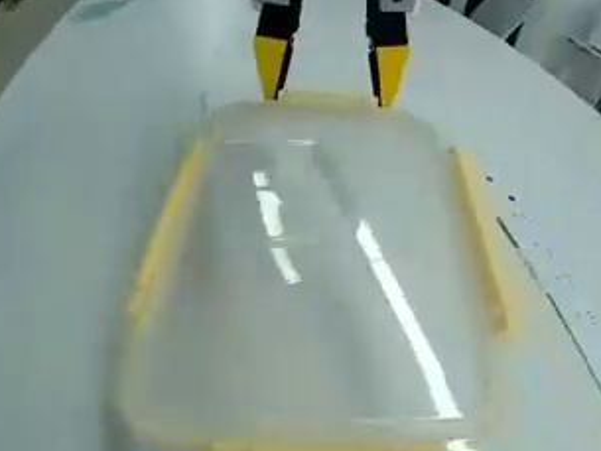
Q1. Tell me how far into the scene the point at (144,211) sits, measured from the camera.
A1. 33.6 cm

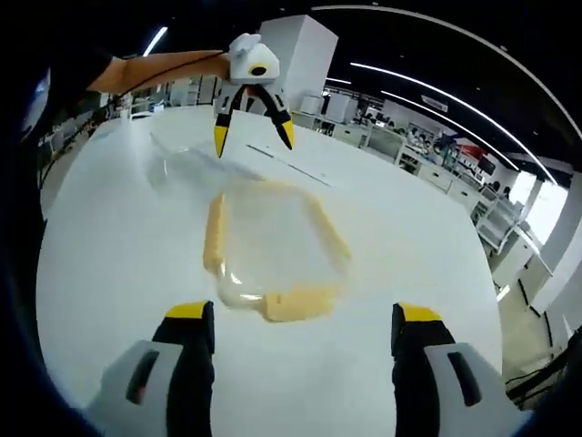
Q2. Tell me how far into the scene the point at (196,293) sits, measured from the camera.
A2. 14.7 cm

